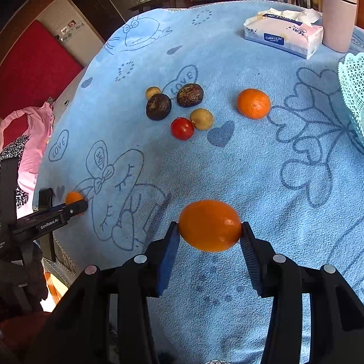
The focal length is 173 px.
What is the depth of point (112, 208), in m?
0.212
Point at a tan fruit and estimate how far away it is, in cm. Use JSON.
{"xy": [201, 119], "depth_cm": 18.9}
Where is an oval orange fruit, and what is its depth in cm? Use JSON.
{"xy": [210, 225], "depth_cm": 10.6}
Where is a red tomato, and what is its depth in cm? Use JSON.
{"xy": [182, 128], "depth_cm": 19.2}
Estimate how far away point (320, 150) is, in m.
0.159
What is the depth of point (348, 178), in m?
0.142
